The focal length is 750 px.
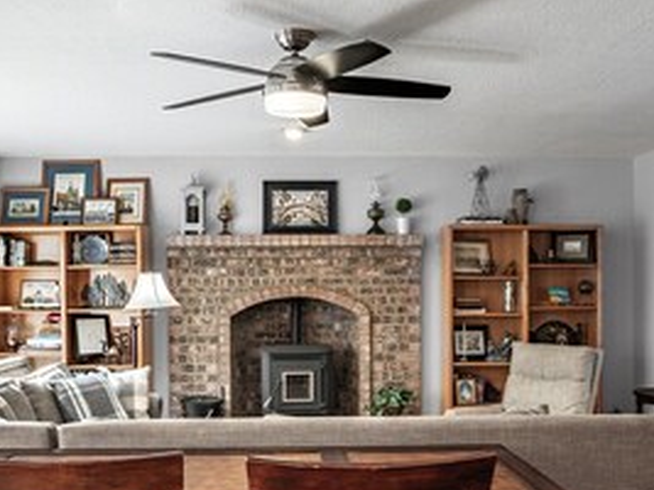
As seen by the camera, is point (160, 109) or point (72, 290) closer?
point (160, 109)

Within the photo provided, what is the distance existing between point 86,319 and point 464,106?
333 cm

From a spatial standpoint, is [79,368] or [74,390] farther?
[79,368]

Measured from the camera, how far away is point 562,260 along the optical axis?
19.7 ft

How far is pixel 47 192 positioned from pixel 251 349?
2029 millimetres

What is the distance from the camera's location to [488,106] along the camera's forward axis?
442 cm

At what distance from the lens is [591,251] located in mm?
6088

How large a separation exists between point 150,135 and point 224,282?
1.34m

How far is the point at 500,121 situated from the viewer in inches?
190

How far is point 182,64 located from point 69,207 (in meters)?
2.80

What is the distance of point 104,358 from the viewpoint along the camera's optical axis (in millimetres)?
5739

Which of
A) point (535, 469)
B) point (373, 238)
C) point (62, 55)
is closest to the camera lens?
point (535, 469)

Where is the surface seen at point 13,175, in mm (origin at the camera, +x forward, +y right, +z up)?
(5960, -2508, 545)

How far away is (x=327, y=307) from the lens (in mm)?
6141

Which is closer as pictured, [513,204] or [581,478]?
[581,478]

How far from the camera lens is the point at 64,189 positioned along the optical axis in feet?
19.4

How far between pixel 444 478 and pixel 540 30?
2254 millimetres

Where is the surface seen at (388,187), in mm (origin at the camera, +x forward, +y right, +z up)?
(6137, 484, 450)

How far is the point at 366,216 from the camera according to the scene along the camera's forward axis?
20.1ft

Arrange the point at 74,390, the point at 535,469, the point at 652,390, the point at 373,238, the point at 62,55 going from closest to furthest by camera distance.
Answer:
the point at 535,469 → the point at 62,55 → the point at 74,390 → the point at 652,390 → the point at 373,238

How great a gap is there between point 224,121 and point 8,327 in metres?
2.59

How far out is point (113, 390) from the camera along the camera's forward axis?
4311 mm

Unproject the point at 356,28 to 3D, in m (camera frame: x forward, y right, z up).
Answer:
(3.01, 0.11, 0.84)
